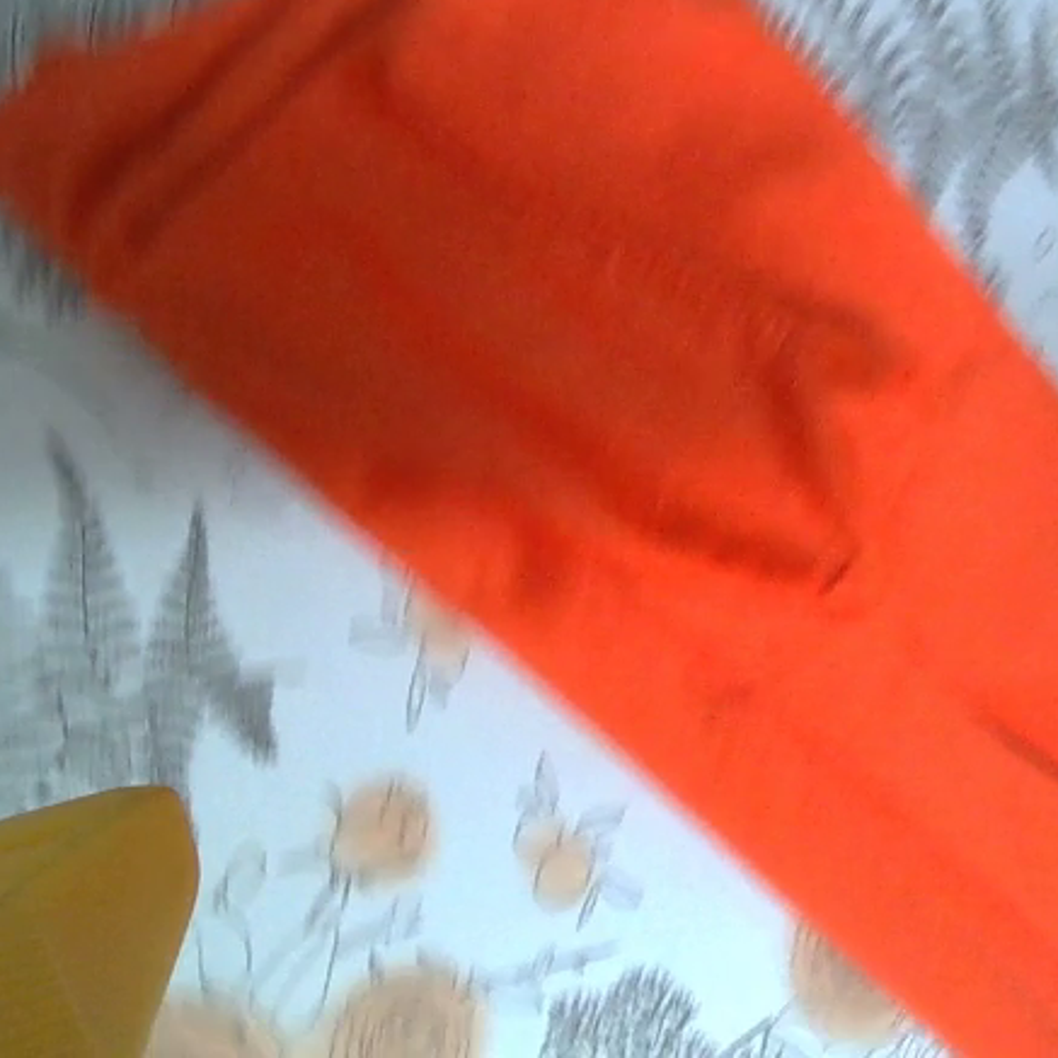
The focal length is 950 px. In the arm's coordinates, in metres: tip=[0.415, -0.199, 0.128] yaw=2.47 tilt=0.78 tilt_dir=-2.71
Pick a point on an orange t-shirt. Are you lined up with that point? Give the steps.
Orange t-shirt: at (683, 427)
Going straight down, the gripper lands at: (441, 762)
Offset right in the image ≈ 0.049 m
Offset up in the image ≈ 0.071 m
Image right, in the arm's axes = (cos(yaw), sin(yaw)) = (cos(2.47), sin(2.47)) = (-0.783, 0.622)
Image up, in the arm's axes = (-sin(yaw), cos(yaw)) = (-0.622, -0.783)
Move = offset right * image right + offset up * image up = 0.049 * (-0.783, 0.622) + 0.071 * (-0.622, -0.783) = (-0.083, -0.025) m
Target = tip + move = (0.415, -0.199) + (-0.083, -0.025) = (0.332, -0.224) m
Distance to move = sqrt((-0.083)^2 + (-0.025)^2) = 0.087 m
Lined up (within 0.02 m)? 0.087 >= 0.02, so no
